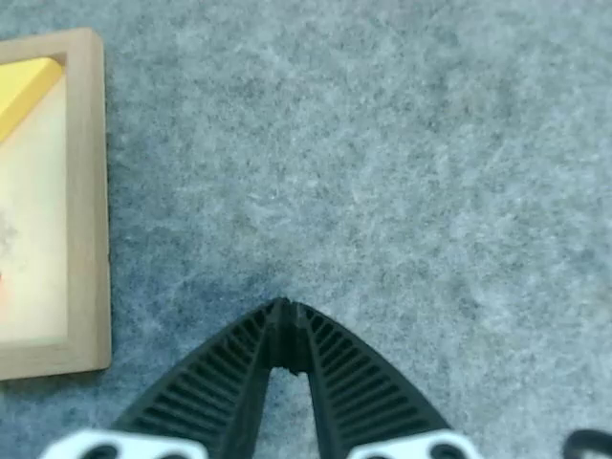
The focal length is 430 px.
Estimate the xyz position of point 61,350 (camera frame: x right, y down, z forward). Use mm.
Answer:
(-80, 38, 135)

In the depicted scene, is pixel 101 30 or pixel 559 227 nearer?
pixel 559 227

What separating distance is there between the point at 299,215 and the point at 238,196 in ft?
0.07

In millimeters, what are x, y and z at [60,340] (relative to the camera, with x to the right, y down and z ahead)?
(-85, 37, 143)

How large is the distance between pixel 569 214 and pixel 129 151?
15.0 centimetres

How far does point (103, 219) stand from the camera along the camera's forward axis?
0.15 m

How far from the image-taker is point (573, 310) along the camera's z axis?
5.21 inches

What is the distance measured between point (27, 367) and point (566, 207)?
7.00 inches

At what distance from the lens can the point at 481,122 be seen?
0.478 ft

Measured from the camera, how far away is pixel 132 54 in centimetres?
16.3

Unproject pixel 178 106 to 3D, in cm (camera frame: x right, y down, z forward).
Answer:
(-5.0, -4.5, 15.7)

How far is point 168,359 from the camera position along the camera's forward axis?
14.1cm

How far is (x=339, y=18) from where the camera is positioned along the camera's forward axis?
158 millimetres

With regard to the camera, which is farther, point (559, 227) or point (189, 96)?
point (189, 96)

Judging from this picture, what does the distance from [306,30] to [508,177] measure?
8.8 centimetres

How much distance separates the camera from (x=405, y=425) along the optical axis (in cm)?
8.2

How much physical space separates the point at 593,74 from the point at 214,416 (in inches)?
6.16

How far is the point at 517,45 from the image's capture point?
0.491 feet

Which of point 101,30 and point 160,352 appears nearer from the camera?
point 160,352

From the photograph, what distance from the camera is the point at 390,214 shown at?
143 mm

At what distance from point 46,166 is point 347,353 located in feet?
0.42
